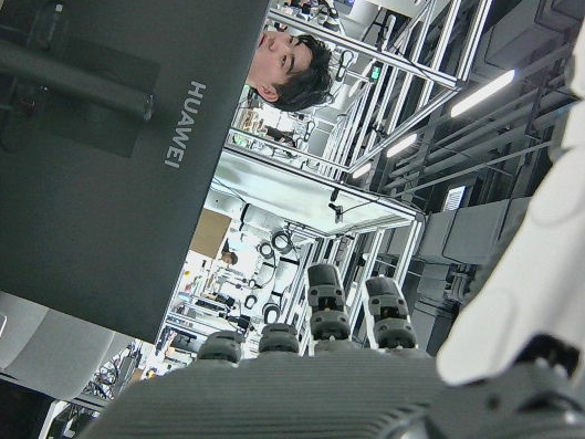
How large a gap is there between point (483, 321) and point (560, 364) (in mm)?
13

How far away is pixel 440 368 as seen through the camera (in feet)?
0.301

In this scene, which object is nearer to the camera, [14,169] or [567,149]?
[567,149]

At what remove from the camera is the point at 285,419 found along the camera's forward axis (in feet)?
0.304

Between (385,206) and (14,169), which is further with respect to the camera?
(385,206)

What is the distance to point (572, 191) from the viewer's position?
90 mm

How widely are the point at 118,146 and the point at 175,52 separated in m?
0.132

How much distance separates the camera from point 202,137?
24.17 inches

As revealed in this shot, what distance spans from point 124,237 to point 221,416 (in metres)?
0.553

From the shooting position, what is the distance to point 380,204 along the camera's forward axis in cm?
217.4

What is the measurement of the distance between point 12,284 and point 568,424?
672 mm

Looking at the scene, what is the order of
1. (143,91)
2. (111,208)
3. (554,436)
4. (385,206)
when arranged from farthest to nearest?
1. (385,206)
2. (111,208)
3. (143,91)
4. (554,436)

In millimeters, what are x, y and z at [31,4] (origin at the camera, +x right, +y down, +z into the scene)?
(-321, -264, 621)

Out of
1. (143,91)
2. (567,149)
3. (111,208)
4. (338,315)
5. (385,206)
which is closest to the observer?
(567,149)

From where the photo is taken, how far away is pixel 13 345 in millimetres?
1694

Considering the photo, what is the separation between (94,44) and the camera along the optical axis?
24.20 inches

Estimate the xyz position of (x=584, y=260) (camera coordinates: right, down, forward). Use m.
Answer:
(0.048, 0.007, 0.084)

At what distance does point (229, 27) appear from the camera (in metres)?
0.617

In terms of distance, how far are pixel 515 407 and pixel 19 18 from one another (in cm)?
71.2

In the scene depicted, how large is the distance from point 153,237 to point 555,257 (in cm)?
56.8

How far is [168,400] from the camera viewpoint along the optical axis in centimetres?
9.8

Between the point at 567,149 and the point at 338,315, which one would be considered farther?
the point at 338,315

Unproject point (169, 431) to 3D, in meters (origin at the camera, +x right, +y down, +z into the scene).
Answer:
(-0.021, 0.037, 0.089)
